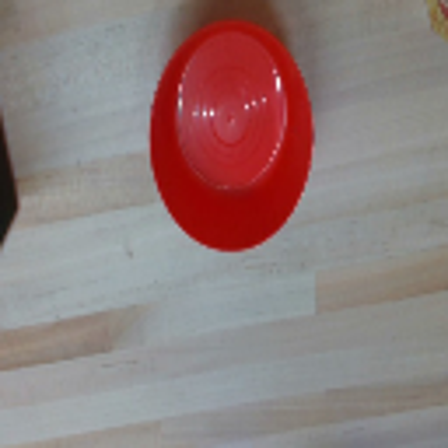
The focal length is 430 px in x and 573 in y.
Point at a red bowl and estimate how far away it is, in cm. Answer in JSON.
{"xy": [232, 134], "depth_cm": 34.0}
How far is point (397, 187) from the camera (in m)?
0.361
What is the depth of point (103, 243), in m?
0.376
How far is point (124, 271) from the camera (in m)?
0.386
